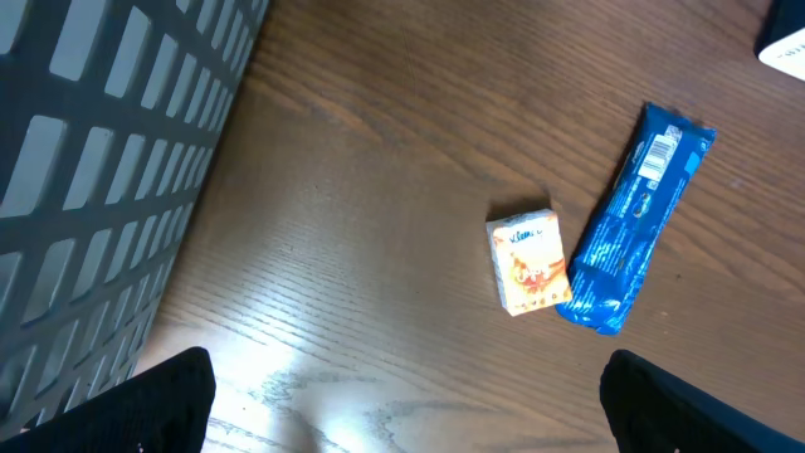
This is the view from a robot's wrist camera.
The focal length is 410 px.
> Does the blue Oreo pack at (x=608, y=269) appear on the right-hand side relative to the gripper? (yes/no)
yes
> What distance is the blue Oreo pack from the camera at in cm?
33.0
> find the forward offset of the small orange box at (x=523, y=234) from the fingertips along the tool axis
I need it in cm.
20.8
> Where is the small orange box left-right relative to the gripper fingers, and how far in cm? Use signs: + is right.
9.1
